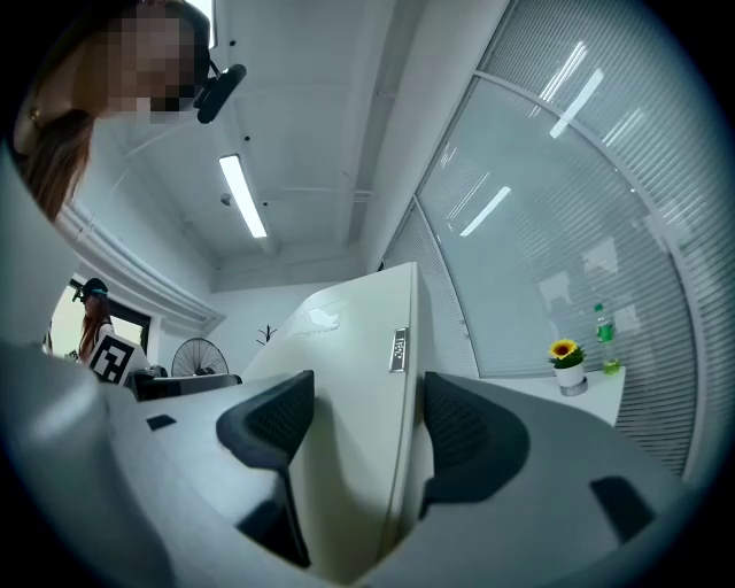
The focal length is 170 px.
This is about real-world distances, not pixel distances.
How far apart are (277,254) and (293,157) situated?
186.2 cm

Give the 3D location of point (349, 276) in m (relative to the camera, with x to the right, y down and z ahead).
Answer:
(-0.344, -0.253, 3.170)

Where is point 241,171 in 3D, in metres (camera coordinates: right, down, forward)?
(-1.175, -1.099, 1.210)

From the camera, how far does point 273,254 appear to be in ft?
9.708

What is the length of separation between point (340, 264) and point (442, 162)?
2509mm

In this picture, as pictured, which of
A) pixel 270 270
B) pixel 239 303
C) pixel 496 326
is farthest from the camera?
pixel 270 270

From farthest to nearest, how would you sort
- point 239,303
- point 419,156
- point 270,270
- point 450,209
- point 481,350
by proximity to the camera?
point 270,270 → point 239,303 → point 419,156 → point 450,209 → point 481,350

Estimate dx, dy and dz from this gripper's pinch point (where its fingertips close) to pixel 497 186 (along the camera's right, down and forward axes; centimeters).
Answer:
(65.9, -57.4, 57.0)

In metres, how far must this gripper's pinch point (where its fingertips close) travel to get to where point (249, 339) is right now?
3.020

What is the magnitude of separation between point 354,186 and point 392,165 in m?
0.701

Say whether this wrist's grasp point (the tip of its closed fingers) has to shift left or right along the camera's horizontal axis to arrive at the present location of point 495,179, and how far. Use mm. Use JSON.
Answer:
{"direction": "right", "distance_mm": 655}

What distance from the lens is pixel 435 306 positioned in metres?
1.331

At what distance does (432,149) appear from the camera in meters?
1.036

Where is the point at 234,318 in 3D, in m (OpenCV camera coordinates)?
(-2.220, 0.481, 2.451)

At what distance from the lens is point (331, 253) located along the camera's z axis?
3.325 metres

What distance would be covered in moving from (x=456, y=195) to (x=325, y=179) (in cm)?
189.8

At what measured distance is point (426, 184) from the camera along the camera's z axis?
4.075 feet

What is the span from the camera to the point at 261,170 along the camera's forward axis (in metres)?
1.732

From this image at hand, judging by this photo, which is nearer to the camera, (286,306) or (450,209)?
(450,209)

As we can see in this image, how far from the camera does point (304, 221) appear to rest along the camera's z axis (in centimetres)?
277.0

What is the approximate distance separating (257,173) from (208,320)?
2466 millimetres

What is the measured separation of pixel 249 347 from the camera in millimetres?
2323

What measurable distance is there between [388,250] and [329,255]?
1.527 metres

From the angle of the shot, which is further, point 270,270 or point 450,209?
point 270,270

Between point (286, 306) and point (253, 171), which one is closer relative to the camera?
point (253, 171)

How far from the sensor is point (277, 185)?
2.005 m

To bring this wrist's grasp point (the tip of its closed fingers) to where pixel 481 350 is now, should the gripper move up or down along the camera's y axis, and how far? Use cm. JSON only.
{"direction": "down", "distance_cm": 31.2}
